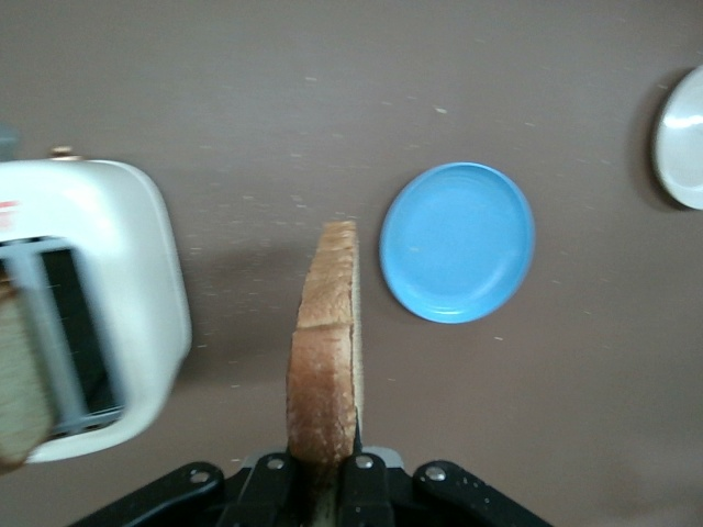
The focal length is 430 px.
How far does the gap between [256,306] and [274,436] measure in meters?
0.17

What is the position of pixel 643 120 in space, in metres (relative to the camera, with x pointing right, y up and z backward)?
(0.391, 0.201, -0.572)

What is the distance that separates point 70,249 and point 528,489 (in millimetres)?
695

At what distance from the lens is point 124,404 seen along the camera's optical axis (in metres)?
0.32

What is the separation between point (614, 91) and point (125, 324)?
2.054ft

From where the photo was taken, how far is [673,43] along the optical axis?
559 millimetres

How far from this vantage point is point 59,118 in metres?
0.41

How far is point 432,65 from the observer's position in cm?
48.7

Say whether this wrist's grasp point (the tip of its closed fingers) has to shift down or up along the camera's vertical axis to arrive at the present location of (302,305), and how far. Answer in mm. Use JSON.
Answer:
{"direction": "up", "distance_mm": 50}

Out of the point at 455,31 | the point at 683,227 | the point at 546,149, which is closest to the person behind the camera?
the point at 455,31

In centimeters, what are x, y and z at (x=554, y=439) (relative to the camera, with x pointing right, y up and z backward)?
(30.7, -26.4, -65.1)

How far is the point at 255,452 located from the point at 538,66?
59.6 centimetres

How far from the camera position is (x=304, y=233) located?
49.1cm

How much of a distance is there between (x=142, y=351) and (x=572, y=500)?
708 millimetres

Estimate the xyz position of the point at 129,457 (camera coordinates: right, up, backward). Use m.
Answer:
(-0.265, -0.222, -0.495)

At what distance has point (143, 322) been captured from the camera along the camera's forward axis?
321 mm

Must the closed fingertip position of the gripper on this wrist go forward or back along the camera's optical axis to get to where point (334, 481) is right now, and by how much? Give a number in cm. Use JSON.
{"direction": "back", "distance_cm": 4.6}

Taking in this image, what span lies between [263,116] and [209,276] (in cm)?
18.3

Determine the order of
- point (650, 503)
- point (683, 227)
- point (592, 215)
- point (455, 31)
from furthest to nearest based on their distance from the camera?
point (650, 503) > point (683, 227) > point (592, 215) > point (455, 31)

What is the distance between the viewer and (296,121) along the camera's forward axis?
18.22 inches

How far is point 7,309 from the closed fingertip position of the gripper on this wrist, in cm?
24.9

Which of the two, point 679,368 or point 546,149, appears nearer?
point 546,149

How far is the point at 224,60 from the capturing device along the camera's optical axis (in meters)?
0.43

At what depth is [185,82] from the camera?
1.405 feet

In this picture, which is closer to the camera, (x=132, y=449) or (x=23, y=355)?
(x=23, y=355)

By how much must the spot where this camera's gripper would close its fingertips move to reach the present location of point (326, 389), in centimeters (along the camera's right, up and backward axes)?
(0.3, 2.9, 4.8)

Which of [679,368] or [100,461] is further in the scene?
[679,368]
